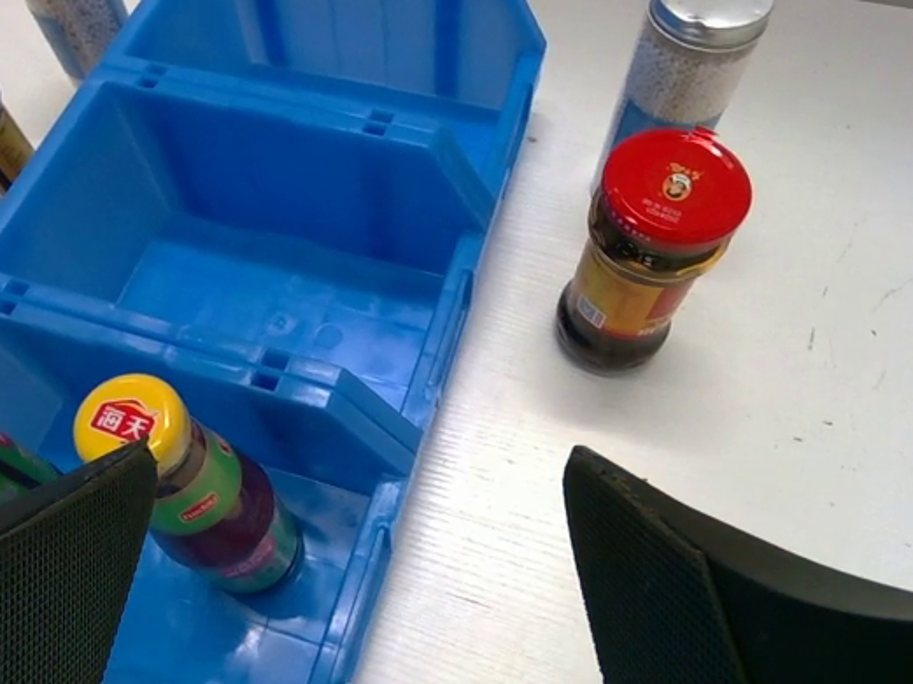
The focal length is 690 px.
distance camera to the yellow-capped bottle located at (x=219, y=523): 256 millimeters
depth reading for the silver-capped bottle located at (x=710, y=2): 333 millimeters
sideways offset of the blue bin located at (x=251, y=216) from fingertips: 85 millimeters left
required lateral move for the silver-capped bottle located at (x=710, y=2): Right
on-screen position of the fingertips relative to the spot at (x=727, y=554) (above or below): Above
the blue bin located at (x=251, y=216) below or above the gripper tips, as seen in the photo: Above
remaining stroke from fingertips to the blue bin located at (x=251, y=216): 293 millimeters
